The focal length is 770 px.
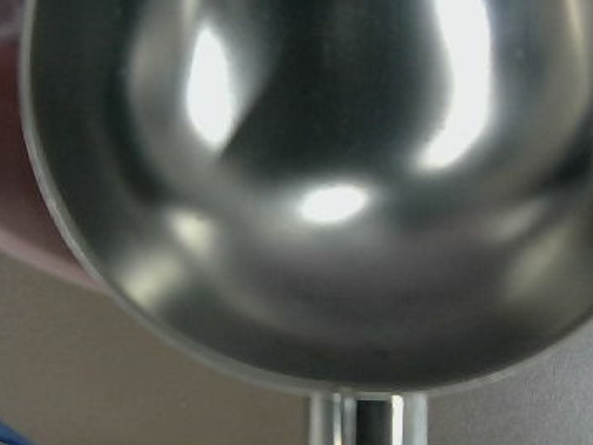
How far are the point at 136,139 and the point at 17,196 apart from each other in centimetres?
2.9

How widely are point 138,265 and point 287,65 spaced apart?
4.0 centimetres

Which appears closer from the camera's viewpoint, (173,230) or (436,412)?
(173,230)

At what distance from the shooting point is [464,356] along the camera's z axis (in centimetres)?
10.6

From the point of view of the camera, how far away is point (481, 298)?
110mm

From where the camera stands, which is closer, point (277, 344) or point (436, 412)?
point (277, 344)

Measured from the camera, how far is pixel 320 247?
0.114 meters

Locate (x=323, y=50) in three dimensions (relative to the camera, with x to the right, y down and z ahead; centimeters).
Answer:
(0.4, -2.7, 12.1)

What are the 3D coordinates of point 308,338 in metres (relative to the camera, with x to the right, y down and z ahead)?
(0.002, 0.016, 0.105)

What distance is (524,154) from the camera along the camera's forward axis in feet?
0.383

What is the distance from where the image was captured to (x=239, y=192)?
11.6cm

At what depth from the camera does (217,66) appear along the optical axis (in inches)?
4.68

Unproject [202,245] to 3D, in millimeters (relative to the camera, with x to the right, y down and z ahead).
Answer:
(-14, 3, 111)

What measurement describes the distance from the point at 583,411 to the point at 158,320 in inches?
11.82

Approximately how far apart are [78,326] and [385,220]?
0.170m

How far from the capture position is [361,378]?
0.100 metres

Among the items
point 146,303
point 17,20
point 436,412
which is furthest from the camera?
point 436,412

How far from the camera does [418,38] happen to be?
12.0cm

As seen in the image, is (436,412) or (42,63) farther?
(436,412)

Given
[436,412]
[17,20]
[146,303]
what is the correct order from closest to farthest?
[146,303], [17,20], [436,412]

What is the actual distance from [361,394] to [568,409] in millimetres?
285

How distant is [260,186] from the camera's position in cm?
11.7
